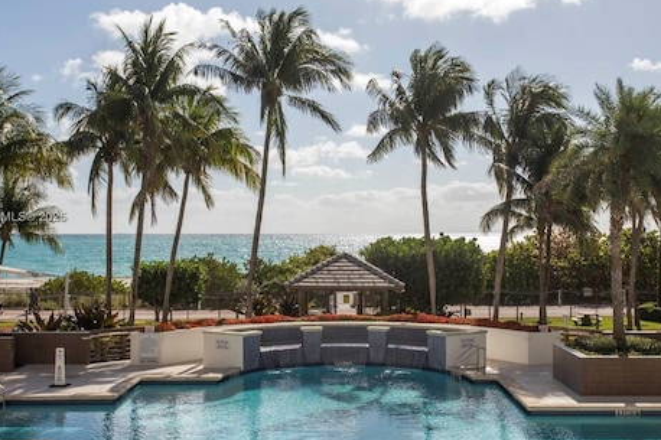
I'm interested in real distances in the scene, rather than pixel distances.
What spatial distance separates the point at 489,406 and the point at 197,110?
14.9m

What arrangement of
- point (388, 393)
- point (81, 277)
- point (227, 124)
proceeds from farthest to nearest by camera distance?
1. point (81, 277)
2. point (227, 124)
3. point (388, 393)

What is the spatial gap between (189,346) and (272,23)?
36.7 ft

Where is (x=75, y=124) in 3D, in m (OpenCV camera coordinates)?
(-8.31, -3.11, 22.95)

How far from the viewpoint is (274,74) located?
77.4 feet

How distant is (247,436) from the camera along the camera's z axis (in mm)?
12825

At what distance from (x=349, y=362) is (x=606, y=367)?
7478mm

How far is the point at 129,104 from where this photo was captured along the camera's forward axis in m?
21.8

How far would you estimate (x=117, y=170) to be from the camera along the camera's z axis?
24341 millimetres

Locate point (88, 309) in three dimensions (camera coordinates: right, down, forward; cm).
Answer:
(-695, 257, 2022)

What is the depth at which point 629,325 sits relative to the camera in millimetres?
24070

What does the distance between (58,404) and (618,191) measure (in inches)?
530

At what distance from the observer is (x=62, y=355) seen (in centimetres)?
1619

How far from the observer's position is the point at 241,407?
49.4 feet

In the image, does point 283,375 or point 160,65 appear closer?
point 283,375

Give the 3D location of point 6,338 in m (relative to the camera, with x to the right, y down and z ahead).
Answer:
(-8.42, 3.08, 18.33)

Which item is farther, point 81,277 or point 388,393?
point 81,277

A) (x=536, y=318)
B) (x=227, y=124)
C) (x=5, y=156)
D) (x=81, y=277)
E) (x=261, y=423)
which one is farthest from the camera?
(x=81, y=277)

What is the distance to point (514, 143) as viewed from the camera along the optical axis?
2458cm

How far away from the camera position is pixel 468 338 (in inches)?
750

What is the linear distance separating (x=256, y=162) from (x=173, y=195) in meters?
3.39

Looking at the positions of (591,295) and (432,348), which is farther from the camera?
(591,295)

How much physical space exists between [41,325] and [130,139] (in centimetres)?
652
